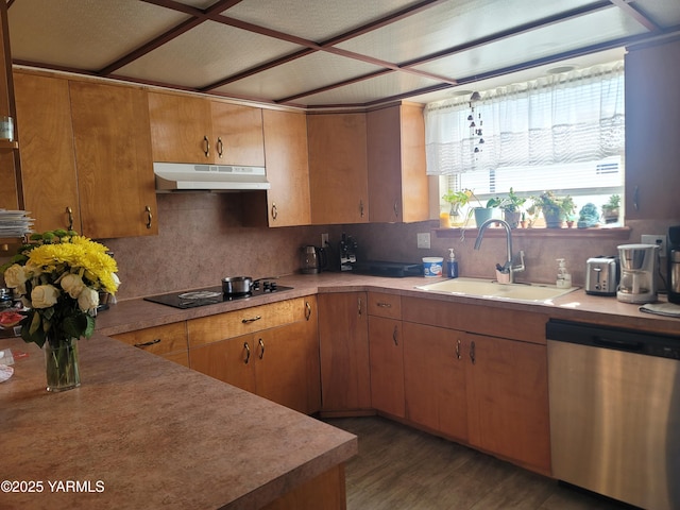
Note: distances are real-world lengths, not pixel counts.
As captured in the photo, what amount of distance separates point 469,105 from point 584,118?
76cm

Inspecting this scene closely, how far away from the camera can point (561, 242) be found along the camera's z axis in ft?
9.42

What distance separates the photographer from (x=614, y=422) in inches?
85.3

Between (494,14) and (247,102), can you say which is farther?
(247,102)

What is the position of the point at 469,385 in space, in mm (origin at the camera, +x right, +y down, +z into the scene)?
(691, 696, 2701)

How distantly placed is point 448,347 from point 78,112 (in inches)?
90.1

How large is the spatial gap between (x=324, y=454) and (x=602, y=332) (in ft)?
5.30

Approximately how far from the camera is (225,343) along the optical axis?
2.80 m

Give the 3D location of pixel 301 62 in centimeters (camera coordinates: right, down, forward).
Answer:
(-19, -94, 246)

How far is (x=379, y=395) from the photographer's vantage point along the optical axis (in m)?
3.19

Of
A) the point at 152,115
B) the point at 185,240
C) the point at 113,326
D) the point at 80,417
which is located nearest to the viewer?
the point at 80,417

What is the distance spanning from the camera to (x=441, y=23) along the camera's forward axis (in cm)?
200

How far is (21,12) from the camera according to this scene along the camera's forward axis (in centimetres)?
177

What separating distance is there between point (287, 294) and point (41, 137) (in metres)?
1.51

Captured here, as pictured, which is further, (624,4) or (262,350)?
(262,350)

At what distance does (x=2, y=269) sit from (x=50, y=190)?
4.20 ft

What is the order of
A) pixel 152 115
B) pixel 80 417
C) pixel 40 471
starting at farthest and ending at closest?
pixel 152 115
pixel 80 417
pixel 40 471

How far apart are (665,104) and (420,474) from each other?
2072 mm

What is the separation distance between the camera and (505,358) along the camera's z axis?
253 cm

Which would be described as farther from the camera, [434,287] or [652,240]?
[434,287]

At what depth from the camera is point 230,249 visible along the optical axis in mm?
3520

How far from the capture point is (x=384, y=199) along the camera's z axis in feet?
11.2

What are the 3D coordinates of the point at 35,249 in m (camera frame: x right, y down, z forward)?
(-0.80, -0.02, 1.32)
